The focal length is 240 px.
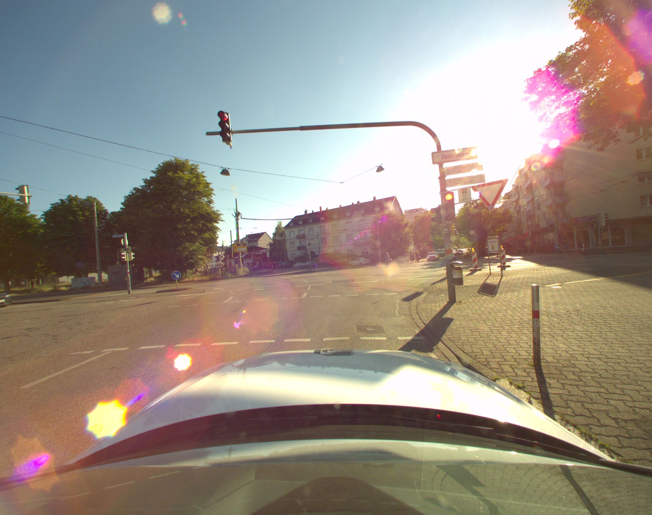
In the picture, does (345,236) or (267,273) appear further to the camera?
(345,236)

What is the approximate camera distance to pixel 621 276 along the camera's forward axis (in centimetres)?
811

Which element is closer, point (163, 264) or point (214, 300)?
point (214, 300)

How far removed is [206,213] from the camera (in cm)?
3173

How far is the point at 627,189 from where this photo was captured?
1145 inches

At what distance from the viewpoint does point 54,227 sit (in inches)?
1316

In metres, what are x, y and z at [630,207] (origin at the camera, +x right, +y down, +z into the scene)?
(35.67, -5.69, 28.96)

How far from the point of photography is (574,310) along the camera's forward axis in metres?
4.88

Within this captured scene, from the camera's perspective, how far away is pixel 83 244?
119 ft

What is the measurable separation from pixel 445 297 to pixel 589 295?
3284mm

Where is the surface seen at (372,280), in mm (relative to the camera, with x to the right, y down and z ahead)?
(2388, 1346, 13965)

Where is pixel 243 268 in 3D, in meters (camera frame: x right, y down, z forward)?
(-12.11, 1.73, 33.96)

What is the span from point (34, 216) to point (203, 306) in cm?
4753

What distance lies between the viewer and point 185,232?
31.7 metres

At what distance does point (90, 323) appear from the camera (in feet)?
25.1

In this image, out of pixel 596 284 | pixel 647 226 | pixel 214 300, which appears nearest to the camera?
pixel 596 284

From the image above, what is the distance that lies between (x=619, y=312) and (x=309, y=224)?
74.8 m

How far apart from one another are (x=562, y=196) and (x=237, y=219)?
4296 centimetres

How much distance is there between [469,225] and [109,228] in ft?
188

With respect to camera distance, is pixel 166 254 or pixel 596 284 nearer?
pixel 596 284

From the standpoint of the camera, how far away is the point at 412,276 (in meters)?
14.7

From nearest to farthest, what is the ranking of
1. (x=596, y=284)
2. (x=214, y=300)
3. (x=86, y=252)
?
(x=596, y=284)
(x=214, y=300)
(x=86, y=252)

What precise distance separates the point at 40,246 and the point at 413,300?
49.7 m
